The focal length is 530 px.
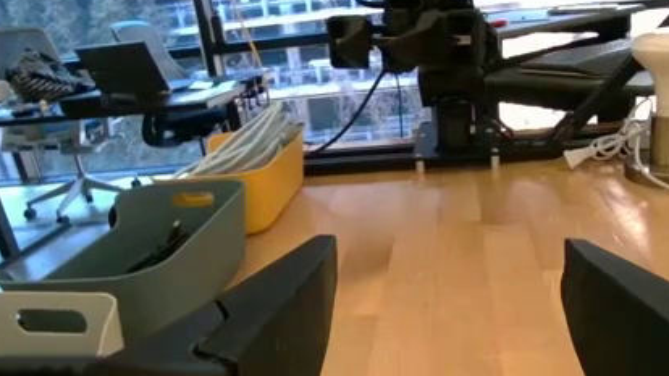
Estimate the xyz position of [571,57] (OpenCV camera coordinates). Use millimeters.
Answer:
(462, -255, 963)

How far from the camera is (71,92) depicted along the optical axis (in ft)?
8.397

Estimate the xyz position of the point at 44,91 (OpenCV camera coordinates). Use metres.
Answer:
(-1.321, -0.450, 2.549)

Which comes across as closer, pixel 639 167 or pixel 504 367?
pixel 504 367

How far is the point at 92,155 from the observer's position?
3.587 metres

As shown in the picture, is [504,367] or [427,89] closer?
[504,367]

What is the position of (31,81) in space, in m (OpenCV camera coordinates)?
(-1.380, -0.494, 2.552)

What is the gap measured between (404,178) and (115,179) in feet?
10.624

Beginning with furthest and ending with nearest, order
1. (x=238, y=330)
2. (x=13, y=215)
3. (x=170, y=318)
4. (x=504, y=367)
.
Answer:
(x=13, y=215), (x=170, y=318), (x=504, y=367), (x=238, y=330)

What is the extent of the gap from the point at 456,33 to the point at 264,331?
21.05 inches

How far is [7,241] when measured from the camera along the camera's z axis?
285.5cm

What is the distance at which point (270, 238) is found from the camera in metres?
0.610

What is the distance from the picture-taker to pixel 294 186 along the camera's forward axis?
717 millimetres

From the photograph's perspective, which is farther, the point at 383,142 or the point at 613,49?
the point at 613,49

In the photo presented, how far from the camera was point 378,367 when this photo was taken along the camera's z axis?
373 mm

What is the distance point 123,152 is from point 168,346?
12.292 feet

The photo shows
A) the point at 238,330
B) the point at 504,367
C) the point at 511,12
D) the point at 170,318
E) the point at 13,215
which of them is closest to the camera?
the point at 238,330

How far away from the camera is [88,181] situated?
135.47 inches

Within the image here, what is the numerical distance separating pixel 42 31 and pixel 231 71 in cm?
109.7

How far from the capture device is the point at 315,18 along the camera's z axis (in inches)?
131.60

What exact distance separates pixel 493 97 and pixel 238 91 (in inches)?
55.31

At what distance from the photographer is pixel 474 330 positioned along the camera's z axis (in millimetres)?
392

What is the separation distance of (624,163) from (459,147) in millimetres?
223
